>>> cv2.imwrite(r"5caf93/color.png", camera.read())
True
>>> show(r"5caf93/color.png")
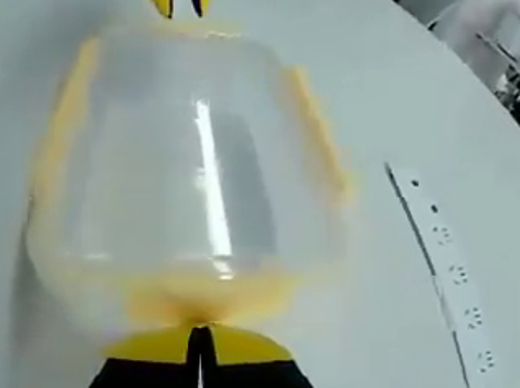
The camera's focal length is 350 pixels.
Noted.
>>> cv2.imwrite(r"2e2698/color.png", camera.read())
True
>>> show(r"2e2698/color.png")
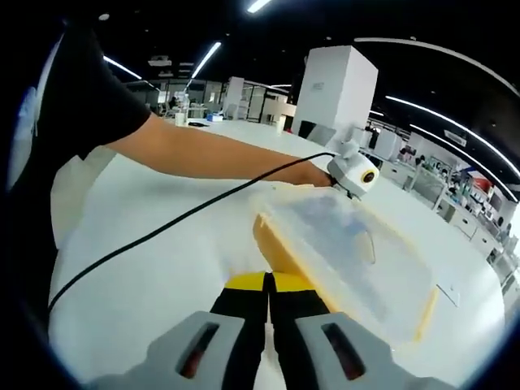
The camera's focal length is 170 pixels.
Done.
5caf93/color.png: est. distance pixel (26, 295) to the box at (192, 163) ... 15.2cm
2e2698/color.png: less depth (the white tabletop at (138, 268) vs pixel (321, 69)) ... the white tabletop at (138, 268)
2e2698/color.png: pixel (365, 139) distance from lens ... 226.8cm
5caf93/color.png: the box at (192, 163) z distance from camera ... 25.7cm
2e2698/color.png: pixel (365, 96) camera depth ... 254.4cm
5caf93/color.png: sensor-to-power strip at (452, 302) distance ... 25.5cm
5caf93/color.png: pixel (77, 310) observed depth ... 16.2cm
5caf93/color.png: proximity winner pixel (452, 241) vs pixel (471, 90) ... pixel (452, 241)
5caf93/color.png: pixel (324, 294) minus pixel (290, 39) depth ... -24.8cm
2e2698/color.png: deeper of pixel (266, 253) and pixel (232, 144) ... pixel (232, 144)
